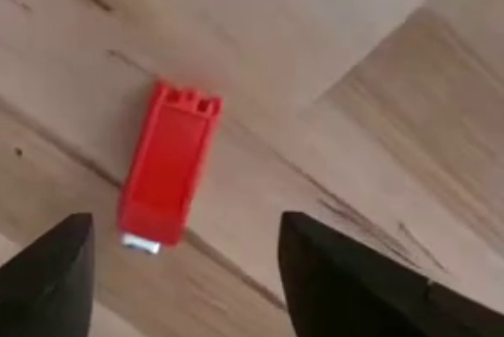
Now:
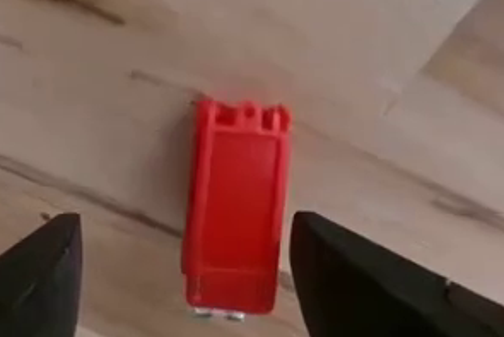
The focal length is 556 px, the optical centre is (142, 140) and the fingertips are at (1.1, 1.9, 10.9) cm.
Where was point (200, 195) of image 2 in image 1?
[141, 153]
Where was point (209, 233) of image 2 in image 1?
[141, 183]
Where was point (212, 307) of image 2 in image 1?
[132, 241]
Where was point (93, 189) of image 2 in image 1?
[58, 134]
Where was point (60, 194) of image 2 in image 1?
[34, 135]
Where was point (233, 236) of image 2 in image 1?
[159, 188]
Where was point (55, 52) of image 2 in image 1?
[56, 21]
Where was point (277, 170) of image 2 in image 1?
[202, 144]
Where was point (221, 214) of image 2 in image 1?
[152, 170]
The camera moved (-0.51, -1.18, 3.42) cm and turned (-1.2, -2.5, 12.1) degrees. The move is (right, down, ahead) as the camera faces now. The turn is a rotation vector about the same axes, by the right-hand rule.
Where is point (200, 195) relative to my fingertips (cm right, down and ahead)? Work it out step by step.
In image 1: (141, 153)
Lens distortion: small
Corrected for the turn = (141, 153) rotated by (1.2, 2.5, -12.1) degrees = (167, 139)
Disparity in y = 139 - 195 = -56 px
Pixels from centre = 139 - 140 = -1 px
Depth = (focal length * move down - pixels from centre * move ahead) / disparity = (556 * (-1.18) - (-1) * 3.42) / (-56) = (-656.08 - (-3.42)) / (-56) = -652.66 / (-56) = 11.7 cm
Right of the camera = (x - centre x) * depth / focal length = (200 - 142) * 11.7 / 556 = 1.2 cm
Down from the camera = (y - centre y) * depth / focal length = (195 - 140) * 11.7 / 556 = 1.2 cm
Offset = (right, down, depth) - fingertips = (1.2, 1.2, 11.7) - (1.1, 1.9, 10.9) = (0.1, -0.7, 0.8) cm
Between the fingers? maybe
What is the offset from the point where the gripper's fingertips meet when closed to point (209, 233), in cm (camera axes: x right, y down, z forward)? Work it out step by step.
In image 1: (141, 183)
Lens distortion: small
Corrected for the turn = (141, 183) rotated by (1.2, 2.5, -12.1) degrees = (173, 168)
Disparity in y = 168 - 233 = -65 px
Pixels from centre = 168 - 140 = 28 px
Depth = (focal length * move down - pixels from centre * move ahead) / disparity = (556 * (-1.18) - 28 * 3.42) / (-65) = (-656.08 - 95.76) / (-65) = -751.84 / (-65) = 11.6 cm
Right of the camera = (x - centre x) * depth / focal length = (209 - 142) * 11.6 / 556 = 1.4 cm
Down from the camera = (y - centre y) * depth / focal length = (233 - 140) * 11.6 / 556 = 1.9 cm
Offset = (right, down, depth) - fingertips = (1.4, 1.9, 11.6) - (1.1, 1.9, 10.9) = (0.3, 0.0, 0.7) cm
Between the fingers? maybe
